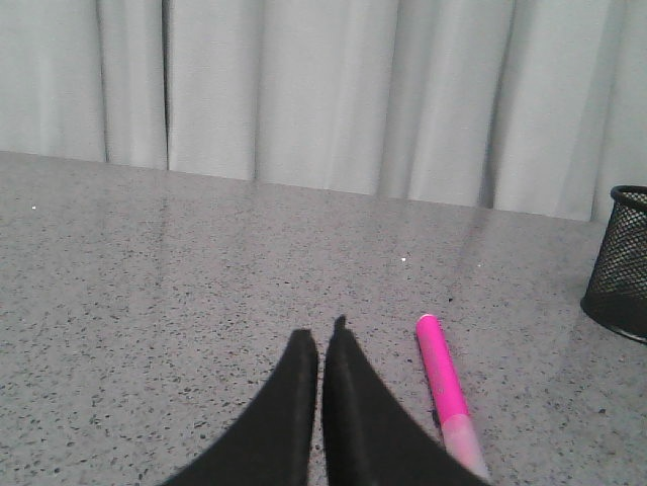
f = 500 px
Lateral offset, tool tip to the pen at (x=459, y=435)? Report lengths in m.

0.064 meters to the right

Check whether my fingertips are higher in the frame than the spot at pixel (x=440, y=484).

Yes

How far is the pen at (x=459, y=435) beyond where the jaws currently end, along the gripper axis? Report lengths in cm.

Around 8.3 centimeters

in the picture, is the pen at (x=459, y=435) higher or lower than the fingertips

Lower

